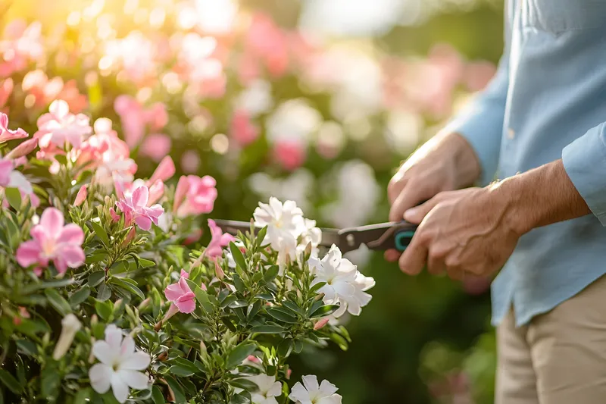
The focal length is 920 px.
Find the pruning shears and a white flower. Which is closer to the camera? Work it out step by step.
Pruning shears: pixel (348, 234), depth: about 108.1 cm
White flower: pixel (118, 364), depth: about 75.9 cm
Depths: 75.9 < 108.1
Closer to the camera: white flower
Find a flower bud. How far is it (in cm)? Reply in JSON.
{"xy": [66, 336], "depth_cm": 74.6}
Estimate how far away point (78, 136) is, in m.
0.951
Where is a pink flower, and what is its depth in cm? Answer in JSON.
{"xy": [53, 243], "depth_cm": 74.7}
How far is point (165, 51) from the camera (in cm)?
144.6
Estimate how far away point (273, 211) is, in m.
0.952
